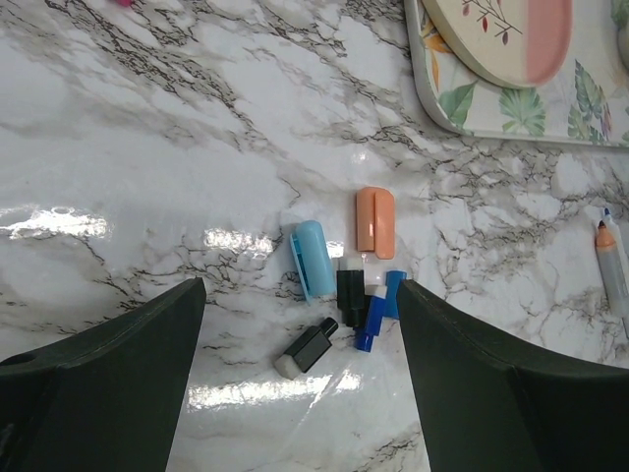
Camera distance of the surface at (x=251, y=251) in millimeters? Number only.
205

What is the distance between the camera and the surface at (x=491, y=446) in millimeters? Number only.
73

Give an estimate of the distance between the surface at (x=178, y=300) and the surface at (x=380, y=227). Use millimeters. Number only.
138

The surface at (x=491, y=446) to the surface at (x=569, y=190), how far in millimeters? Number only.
394

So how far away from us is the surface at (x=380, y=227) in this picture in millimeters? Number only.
231

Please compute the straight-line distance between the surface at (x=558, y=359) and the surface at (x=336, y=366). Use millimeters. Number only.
164

